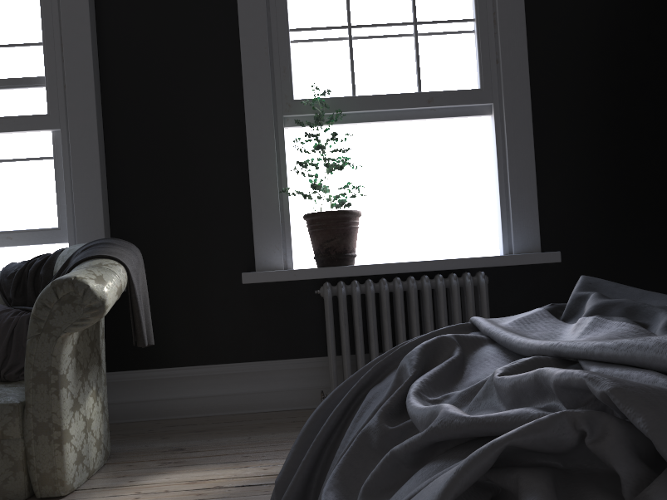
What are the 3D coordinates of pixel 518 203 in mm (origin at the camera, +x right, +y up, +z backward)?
(1195, 302, -4745)

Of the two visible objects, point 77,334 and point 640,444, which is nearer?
point 640,444

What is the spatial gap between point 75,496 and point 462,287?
2.55 m

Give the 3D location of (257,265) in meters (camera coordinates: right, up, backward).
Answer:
(-0.48, -0.10, -4.69)

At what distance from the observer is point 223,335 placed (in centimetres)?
481

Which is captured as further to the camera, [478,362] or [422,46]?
[422,46]

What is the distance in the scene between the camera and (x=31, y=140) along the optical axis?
479 cm

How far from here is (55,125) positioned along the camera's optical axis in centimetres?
471

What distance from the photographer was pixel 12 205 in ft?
15.7

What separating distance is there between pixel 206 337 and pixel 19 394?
64.9 inches

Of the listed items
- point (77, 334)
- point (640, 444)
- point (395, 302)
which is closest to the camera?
point (640, 444)

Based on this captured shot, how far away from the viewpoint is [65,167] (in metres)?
4.71

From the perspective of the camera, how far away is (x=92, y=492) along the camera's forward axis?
318cm

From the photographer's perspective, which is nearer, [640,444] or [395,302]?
[640,444]

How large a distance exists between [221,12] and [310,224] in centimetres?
154

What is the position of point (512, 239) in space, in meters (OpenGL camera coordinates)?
(1.16, 0.07, -4.76)

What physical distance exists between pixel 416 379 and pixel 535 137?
3629 mm

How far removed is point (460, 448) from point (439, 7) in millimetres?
4202

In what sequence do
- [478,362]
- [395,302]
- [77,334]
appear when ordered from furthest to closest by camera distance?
1. [395,302]
2. [77,334]
3. [478,362]

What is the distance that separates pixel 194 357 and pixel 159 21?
2205 mm

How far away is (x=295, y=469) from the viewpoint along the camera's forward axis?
2152 mm

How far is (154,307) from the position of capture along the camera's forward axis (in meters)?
4.81

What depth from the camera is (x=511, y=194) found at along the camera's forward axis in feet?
15.6
